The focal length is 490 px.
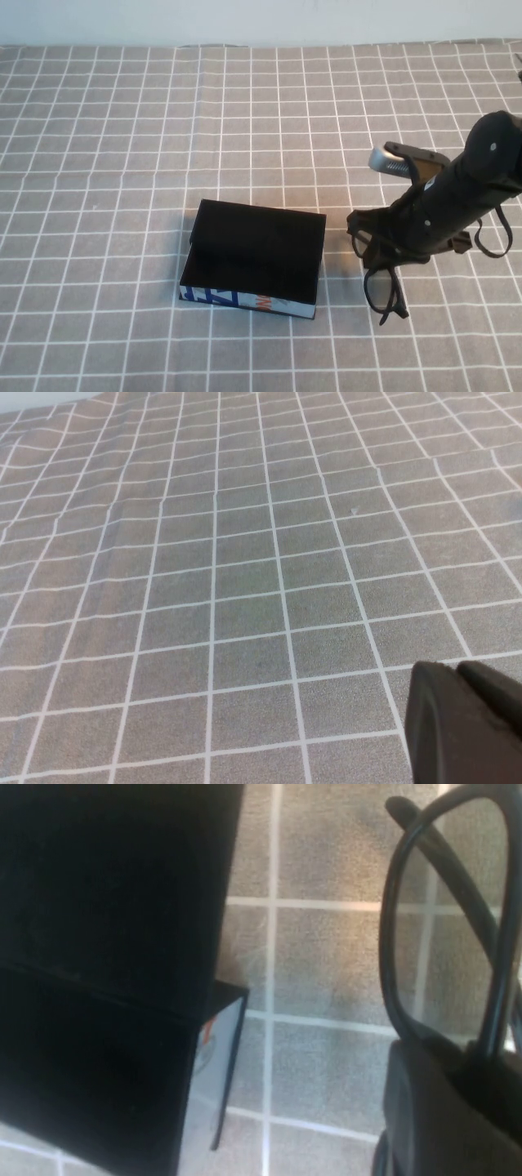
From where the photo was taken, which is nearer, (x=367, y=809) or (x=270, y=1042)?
(x=367, y=809)

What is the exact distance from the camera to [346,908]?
0.505ft

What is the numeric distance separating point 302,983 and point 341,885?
0.034m

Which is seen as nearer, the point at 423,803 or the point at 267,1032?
the point at 423,803

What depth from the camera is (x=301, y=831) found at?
153 millimetres

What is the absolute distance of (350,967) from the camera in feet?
0.517

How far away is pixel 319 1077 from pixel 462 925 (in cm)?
6.7

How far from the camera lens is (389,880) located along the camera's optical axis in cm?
14.7

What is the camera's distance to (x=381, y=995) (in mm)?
157

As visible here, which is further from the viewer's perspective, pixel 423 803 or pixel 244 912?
pixel 244 912

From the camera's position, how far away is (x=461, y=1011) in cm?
15.0

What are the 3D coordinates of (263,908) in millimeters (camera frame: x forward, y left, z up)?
(163, -3, 26)

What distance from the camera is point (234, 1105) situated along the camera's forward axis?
0.184m

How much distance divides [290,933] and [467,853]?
0.186ft

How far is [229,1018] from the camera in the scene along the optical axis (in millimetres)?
159

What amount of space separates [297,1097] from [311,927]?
0.200 feet

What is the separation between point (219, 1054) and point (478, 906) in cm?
8.9

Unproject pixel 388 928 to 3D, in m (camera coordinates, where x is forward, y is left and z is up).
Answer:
(0.150, -0.041, 0.017)

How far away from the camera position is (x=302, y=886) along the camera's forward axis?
0.515 feet

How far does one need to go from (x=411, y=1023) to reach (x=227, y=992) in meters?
0.060

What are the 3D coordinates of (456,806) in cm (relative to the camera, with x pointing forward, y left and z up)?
(13.7, -5.6, 5.0)
